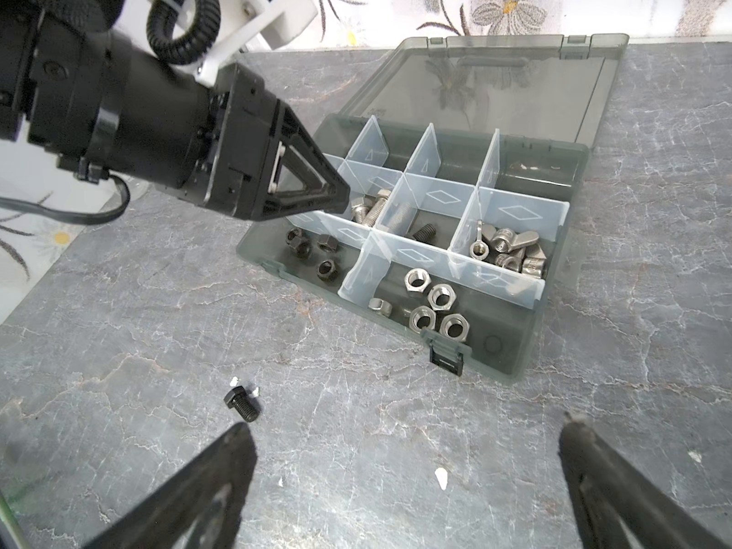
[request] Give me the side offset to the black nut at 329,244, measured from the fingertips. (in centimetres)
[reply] left by 8 centimetres
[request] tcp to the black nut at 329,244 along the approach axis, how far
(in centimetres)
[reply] approximately 25 centimetres
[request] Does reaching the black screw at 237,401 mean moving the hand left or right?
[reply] left
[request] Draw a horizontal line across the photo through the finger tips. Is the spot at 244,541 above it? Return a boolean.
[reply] false
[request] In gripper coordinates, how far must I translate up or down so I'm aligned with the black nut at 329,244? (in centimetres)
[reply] down by 4 centimetres
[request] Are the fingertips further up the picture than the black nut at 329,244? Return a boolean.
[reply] false
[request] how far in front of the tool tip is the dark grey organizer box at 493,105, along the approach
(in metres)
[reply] approximately 0.36 metres
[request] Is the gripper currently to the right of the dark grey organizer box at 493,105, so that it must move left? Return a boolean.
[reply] false
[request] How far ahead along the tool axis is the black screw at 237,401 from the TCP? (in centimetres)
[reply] approximately 14 centimetres
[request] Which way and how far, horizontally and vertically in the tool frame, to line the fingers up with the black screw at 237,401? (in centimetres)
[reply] left by 16 centimetres, down by 15 centimetres
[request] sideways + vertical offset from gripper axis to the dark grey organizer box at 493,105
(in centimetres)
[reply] right by 11 centimetres, up by 8 centimetres
